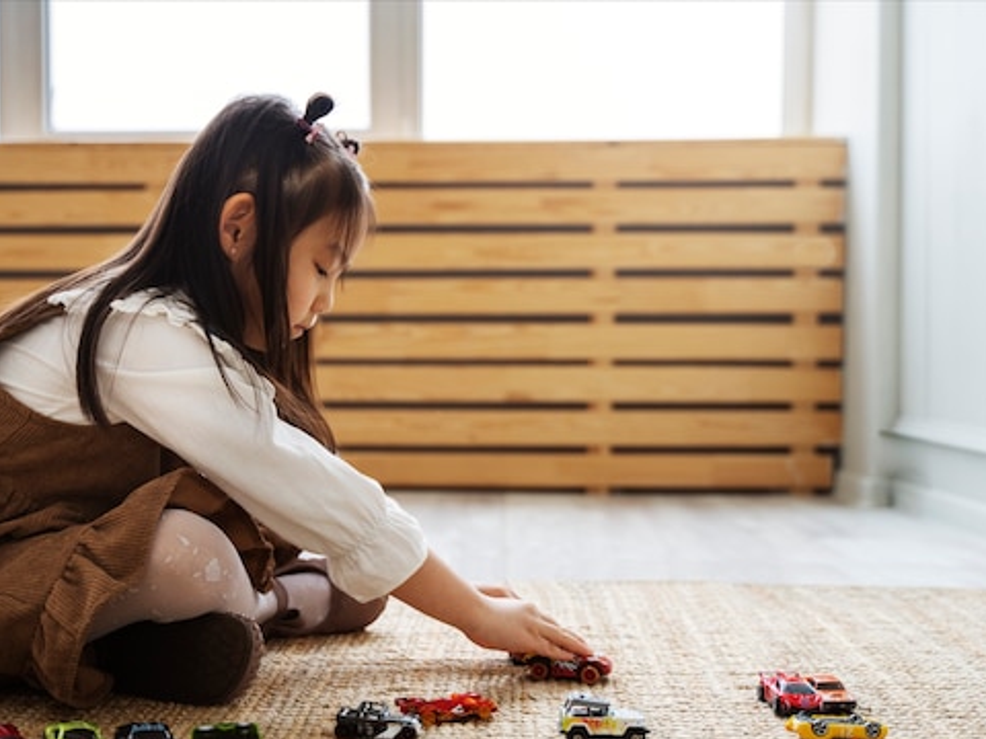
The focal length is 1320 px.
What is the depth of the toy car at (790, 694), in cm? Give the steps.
Edge pixels: (757, 695), (820, 695)
Actual size ≈ 6.1 cm
Apparent size = 820 - 757 = 63 px
Depth = focal length × actual size / apparent size = 1320 × 6.1 / 63 = 127.8 cm
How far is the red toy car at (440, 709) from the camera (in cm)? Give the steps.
Edge pixels: (401, 712), (496, 705)
Actual size ≈ 9.2 cm
Apparent size = √((496 - 401)² + (712 - 705)²) = 95 px
Depth = focal length × actual size / apparent size = 1320 × 9.2 / 95 = 127.8 cm
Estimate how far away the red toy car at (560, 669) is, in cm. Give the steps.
Edge pixels: (512, 664), (611, 664)
Actual size ≈ 10.8 cm
Apparent size = 611 - 512 = 99 px
Depth = focal length × actual size / apparent size = 1320 × 10.8 / 99 = 144.0 cm
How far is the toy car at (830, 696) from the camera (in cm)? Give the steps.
Edge pixels: (808, 710), (855, 710)
Actual size ≈ 4.5 cm
Apparent size = 855 - 808 = 47 px
Depth = focal length × actual size / apparent size = 1320 × 4.5 / 47 = 126.4 cm
